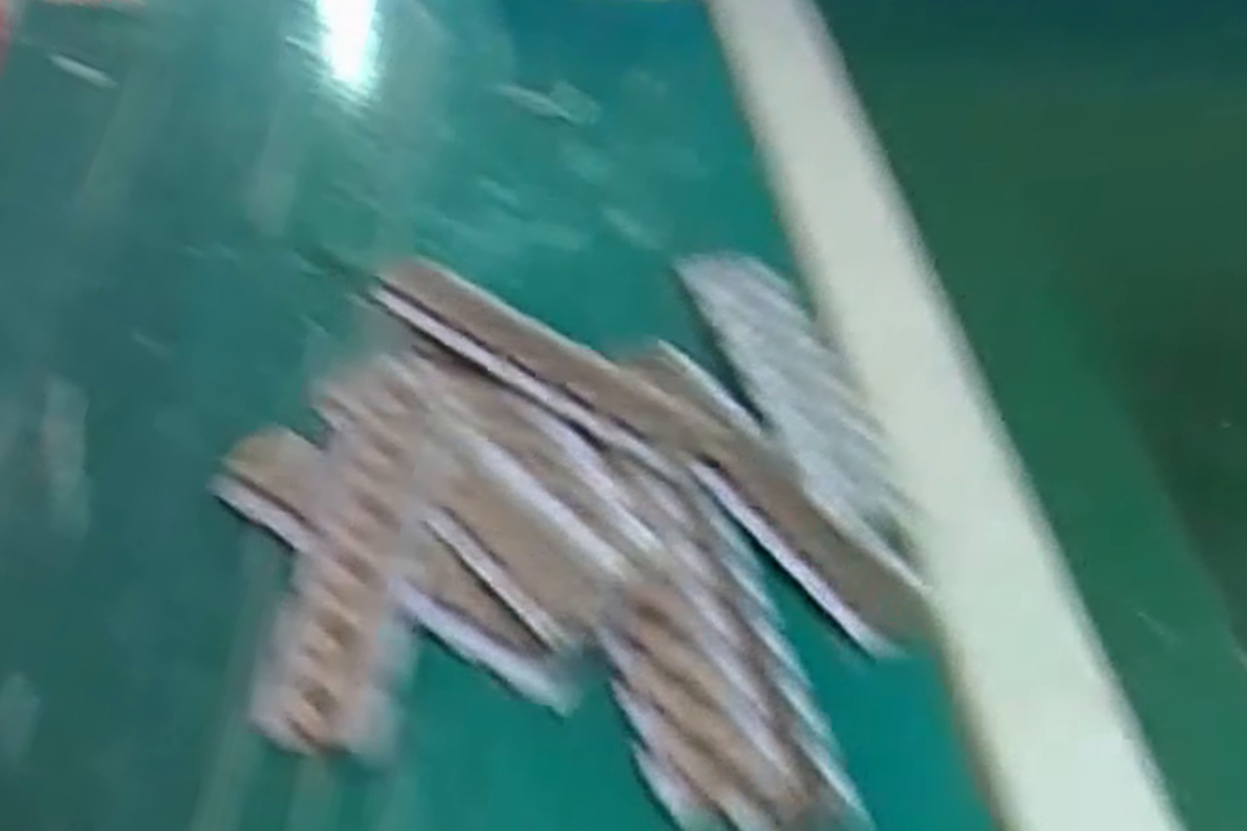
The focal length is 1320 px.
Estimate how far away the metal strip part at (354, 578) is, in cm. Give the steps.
Opposite edges: (419, 361), (305, 753)
Real span ≈ 10.9 cm
Apparent span = √((419 − 305)² + (753 − 361)²) = 408 px
Distance = focal length × real span ÷ apparent span = 1320 × 10.9 ÷ 408 = 35.3 cm
